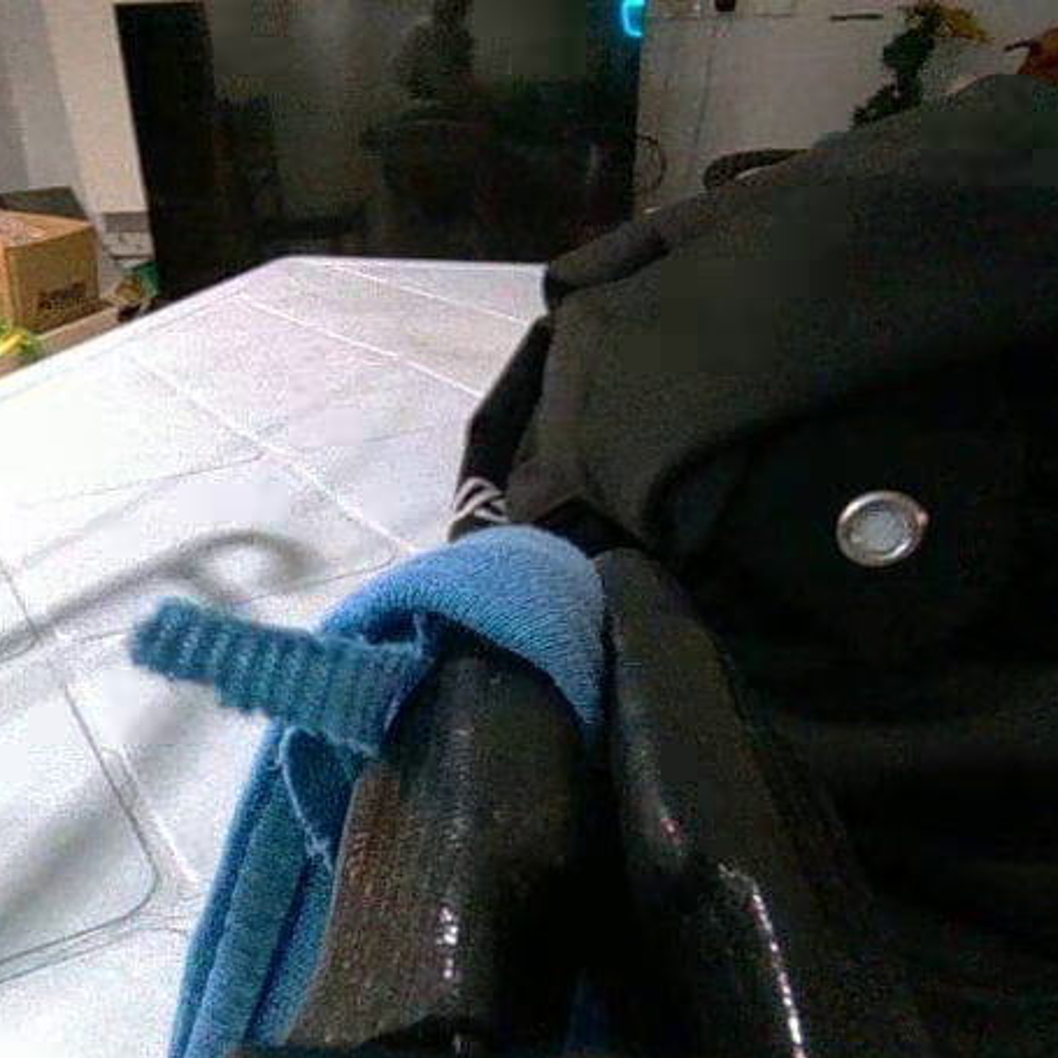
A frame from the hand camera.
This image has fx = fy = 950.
I'm curious how wide the small round metal snap is. Answer: roughly 0.5 in
